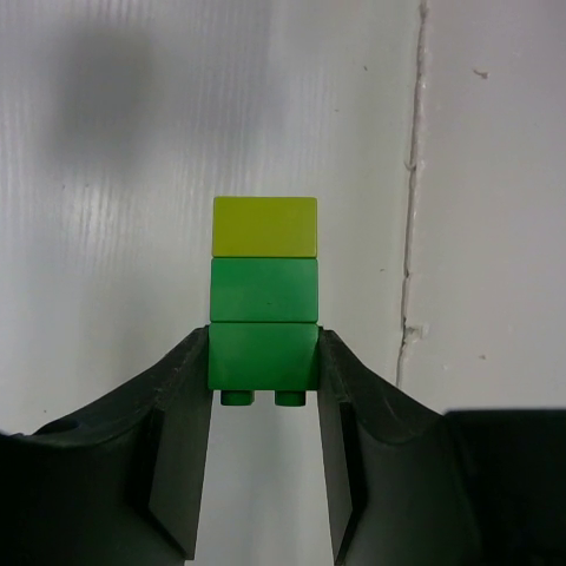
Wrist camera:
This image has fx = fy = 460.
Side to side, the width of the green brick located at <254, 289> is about 19 millimeters.
